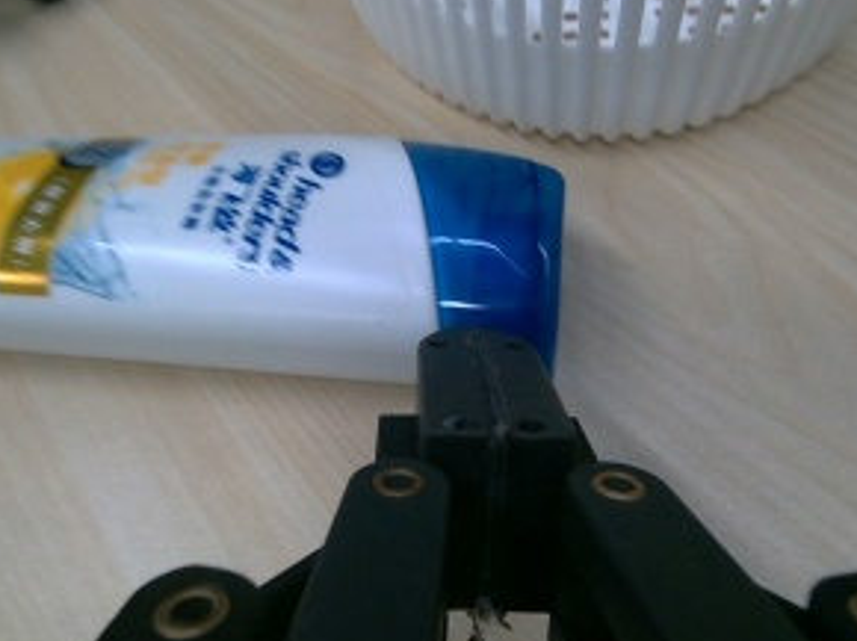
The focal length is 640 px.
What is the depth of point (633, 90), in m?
0.145
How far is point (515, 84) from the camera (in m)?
0.152
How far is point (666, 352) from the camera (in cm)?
13.4
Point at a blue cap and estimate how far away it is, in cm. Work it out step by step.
Pixel: (492, 193)
Edges: (433, 251), (560, 257)
Span in the image = √((560 - 433)² + (257 - 251)²) = 127 px
True span ≈ 2.3 cm
Depth = focal length · true span / span in the image = 640 · 2.3 / 127 = 11.6 cm
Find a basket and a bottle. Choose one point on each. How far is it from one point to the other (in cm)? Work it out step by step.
Basket: pixel (580, 57), depth ≈ 14.0 cm
Bottle: pixel (252, 252), depth ≈ 12.4 cm
Offset in the image plane ≈ 8.1 cm
Depth offset = 14.0 - 12.4 = 1.6 cm
Distance = √(offset in the image plane² + depth offset²) = √(8.1² + 1.6²) = 8.3 cm
